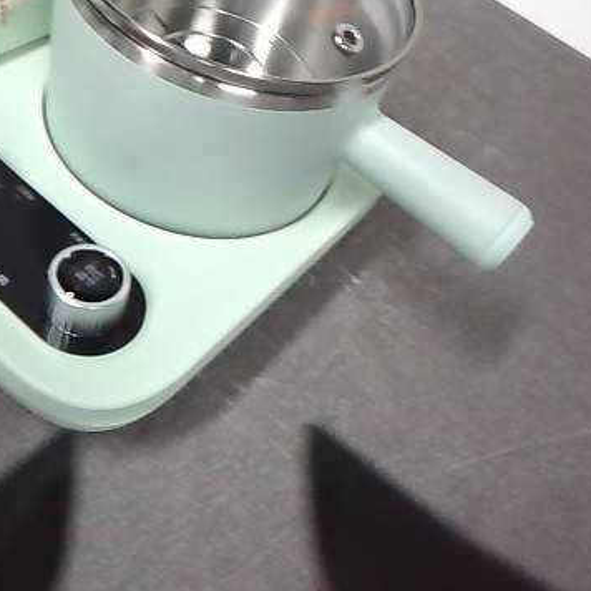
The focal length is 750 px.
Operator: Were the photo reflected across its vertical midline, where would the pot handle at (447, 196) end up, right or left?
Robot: Left.
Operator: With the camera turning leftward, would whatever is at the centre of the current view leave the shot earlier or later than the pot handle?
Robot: Later.
